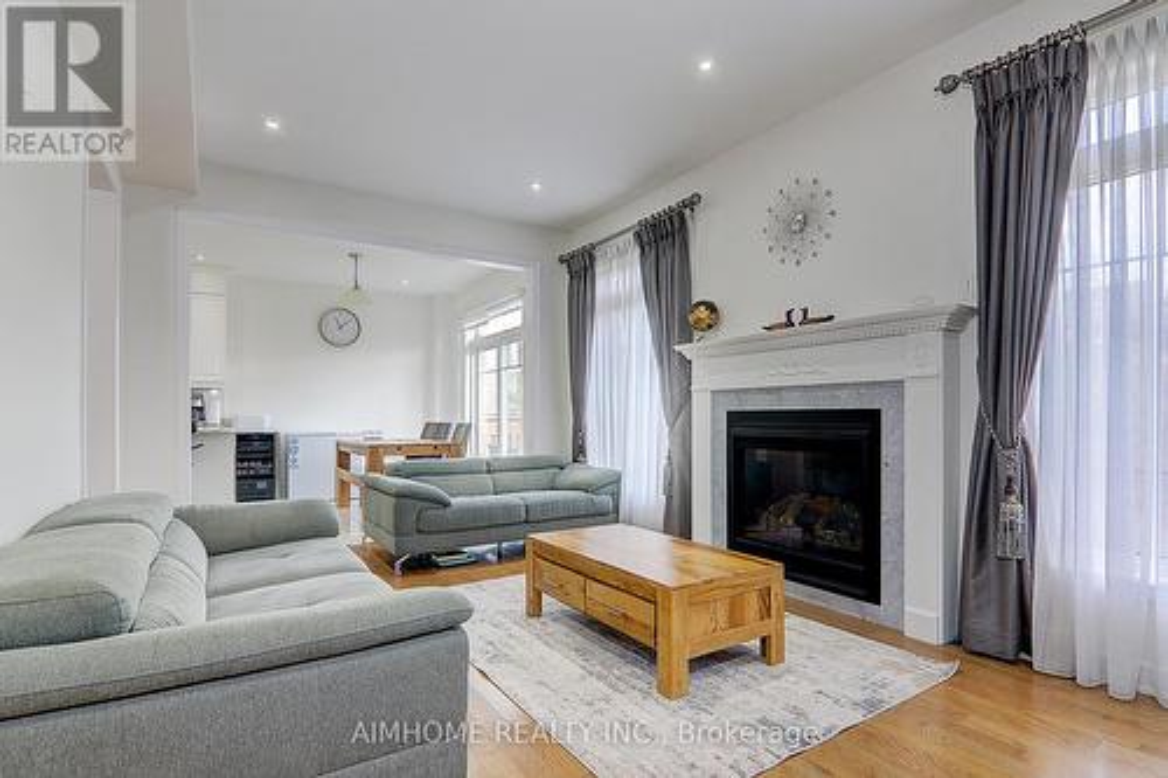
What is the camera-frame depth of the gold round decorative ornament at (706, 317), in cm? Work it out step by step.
Edge pixels: (700, 299), (700, 339)
Physical span parallel to the image plane ≈ 28.0 cm
Span in pixels = 339 - 299 = 40 px
Focal length ≈ 640 px
Distance from the camera = focal length × physical span / span in pixels = 640 × 28.0 / 40 = 448.0 cm
